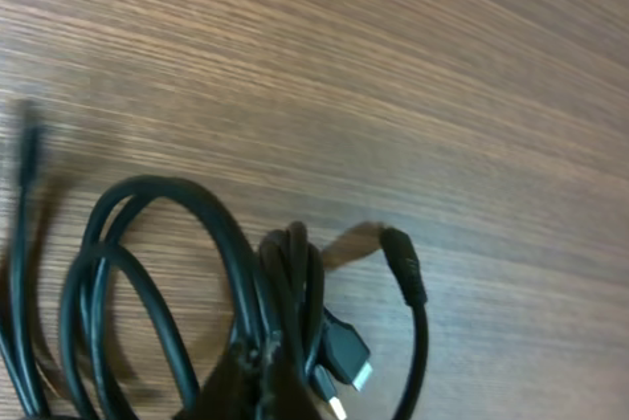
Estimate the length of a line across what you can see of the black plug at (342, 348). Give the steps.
Actual span ≈ 2.1 cm
Edge pixels: (325, 365), (357, 335)
Span in pixels = √((357 − 325)² + (365 − 335)²) = 44 px
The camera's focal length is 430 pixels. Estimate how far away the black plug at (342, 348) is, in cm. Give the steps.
Distance from the camera = focal length × actual span ÷ span in pixels = 430 × 2.1 ÷ 44 = 20.5 cm
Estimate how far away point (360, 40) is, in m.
0.20
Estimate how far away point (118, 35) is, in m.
0.17
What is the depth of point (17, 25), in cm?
15.9
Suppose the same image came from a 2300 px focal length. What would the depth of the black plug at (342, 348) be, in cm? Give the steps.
Distance from the camera = focal length × actual span ÷ span in pixels = 2300 × 2.1 ÷ 44 = 109.8 cm
